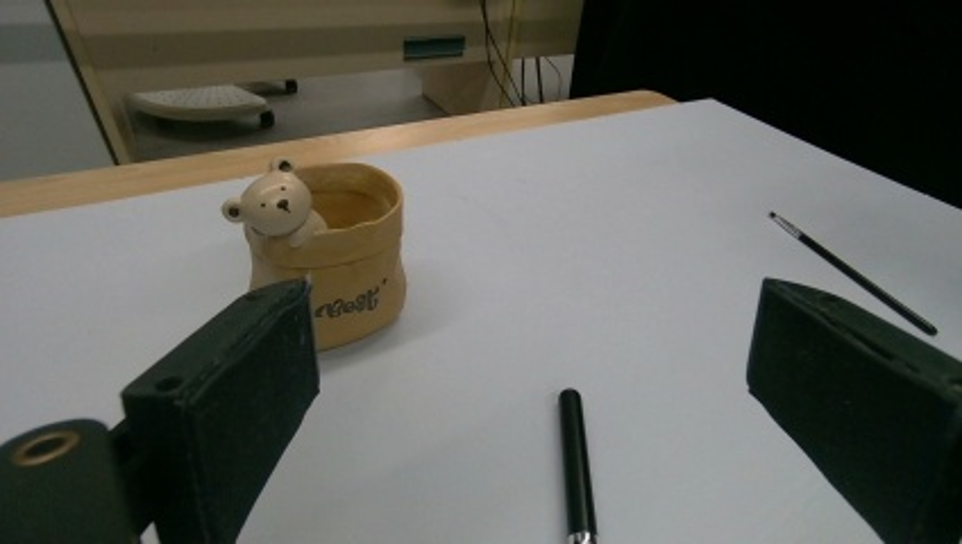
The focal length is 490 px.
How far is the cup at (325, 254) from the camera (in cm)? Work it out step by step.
True size ≈ 7.2 cm
Opposite edges: (251, 256), (401, 252)
Size in the image = √((401 - 251)² + (256 - 252)²) = 150 px
Distance = focal length × true size / size in the image = 490 × 7.2 / 150 = 23.5 cm
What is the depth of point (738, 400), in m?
0.269
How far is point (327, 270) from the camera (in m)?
0.233
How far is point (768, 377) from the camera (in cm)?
8.7
